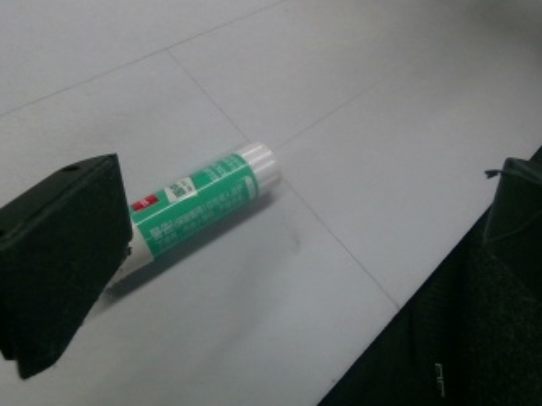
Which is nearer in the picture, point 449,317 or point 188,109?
point 188,109

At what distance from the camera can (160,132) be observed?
0.647ft

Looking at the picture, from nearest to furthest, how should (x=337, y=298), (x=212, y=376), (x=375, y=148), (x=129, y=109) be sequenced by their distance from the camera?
(x=212, y=376) → (x=337, y=298) → (x=129, y=109) → (x=375, y=148)

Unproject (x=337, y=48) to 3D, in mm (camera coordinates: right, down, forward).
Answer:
(47, -108, 254)

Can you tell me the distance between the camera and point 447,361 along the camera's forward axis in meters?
0.236

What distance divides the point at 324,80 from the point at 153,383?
0.641 feet

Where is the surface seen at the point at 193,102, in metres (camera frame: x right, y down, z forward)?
(-0.044, -0.057, 0.210)

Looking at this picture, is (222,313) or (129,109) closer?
(222,313)

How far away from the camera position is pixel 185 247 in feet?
0.571

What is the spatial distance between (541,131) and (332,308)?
22.0cm

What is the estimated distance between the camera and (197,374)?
0.500ft

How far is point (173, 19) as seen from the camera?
9.20 inches

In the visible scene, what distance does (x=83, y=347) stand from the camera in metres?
0.149

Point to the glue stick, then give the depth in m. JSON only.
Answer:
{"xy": [200, 202], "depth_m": 0.161}

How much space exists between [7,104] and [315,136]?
0.530ft

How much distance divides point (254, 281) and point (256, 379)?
1.66 inches

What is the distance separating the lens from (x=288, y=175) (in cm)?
20.3

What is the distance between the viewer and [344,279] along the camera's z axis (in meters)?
0.184
